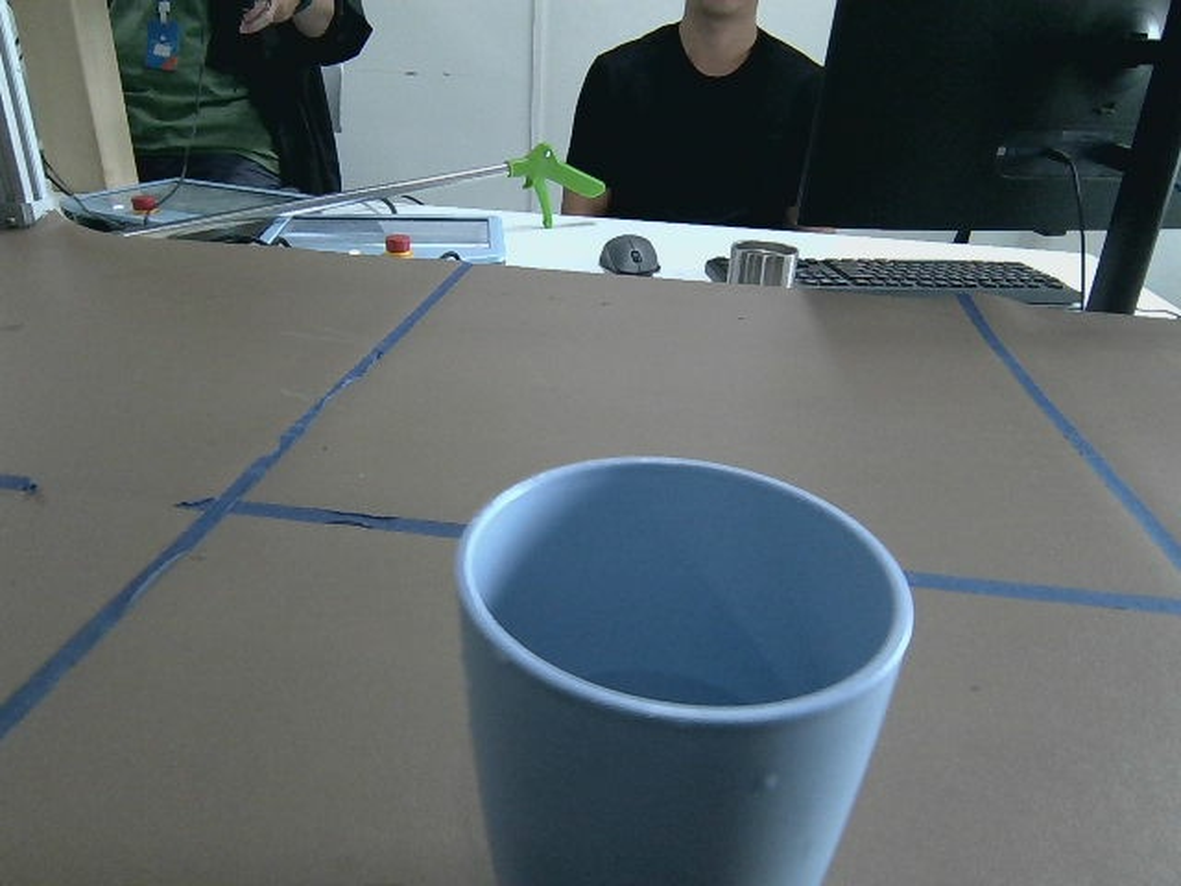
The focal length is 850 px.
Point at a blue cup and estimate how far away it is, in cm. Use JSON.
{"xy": [687, 632], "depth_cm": 19.4}
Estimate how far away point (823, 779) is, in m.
0.129
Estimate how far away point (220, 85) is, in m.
1.581
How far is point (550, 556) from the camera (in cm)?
18.2
